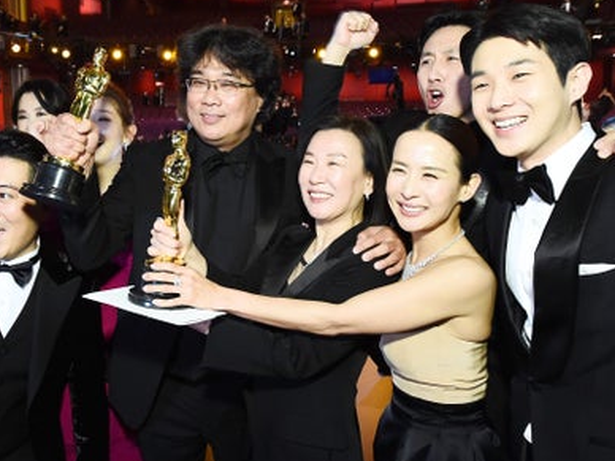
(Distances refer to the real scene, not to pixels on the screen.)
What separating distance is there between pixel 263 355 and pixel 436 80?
1.48 m

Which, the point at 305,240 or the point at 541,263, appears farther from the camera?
the point at 305,240

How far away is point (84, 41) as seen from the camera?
59.5ft

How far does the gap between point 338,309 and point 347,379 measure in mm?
355

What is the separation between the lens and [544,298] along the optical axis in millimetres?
1385

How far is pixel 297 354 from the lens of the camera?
1646 millimetres

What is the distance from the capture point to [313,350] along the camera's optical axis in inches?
65.8

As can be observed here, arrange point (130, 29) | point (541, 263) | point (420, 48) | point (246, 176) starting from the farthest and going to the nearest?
1. point (130, 29)
2. point (420, 48)
3. point (246, 176)
4. point (541, 263)

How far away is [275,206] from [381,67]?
20890 mm

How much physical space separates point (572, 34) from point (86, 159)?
1.33 m

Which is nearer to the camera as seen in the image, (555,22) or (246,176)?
(555,22)

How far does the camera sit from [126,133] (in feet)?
8.91

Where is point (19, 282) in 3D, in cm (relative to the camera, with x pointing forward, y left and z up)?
(171, 88, -16)

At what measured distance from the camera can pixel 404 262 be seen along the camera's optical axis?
6.18 ft

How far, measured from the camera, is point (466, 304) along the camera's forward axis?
5.55 ft

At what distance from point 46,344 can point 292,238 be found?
87 cm

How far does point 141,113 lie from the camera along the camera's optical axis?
22093mm

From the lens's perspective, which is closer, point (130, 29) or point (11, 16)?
point (11, 16)

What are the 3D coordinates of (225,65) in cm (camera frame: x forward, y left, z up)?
(203, 29, 59)

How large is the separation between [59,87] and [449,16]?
5.85 ft

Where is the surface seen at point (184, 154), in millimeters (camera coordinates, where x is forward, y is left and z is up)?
(1642, 356, 219)

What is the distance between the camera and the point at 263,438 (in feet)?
6.09

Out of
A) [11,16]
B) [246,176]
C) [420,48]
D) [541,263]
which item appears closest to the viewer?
[541,263]
